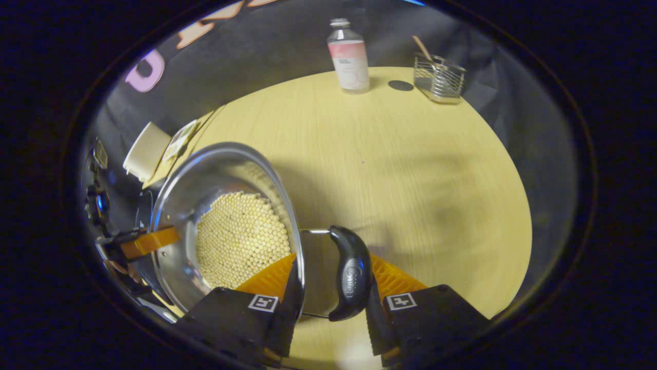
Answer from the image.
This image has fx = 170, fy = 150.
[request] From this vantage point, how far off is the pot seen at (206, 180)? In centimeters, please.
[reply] The pot seen at (206, 180) sits about 19.3 cm away.
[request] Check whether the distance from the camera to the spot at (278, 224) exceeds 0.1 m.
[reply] yes
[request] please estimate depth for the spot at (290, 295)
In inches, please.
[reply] 3.0 in or so.
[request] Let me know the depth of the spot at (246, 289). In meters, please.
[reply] The depth is 0.074 m.
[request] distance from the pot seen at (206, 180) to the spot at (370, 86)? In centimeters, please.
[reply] Close to 37.4 cm.
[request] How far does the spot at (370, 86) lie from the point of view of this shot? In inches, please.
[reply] Close to 11.2 in.
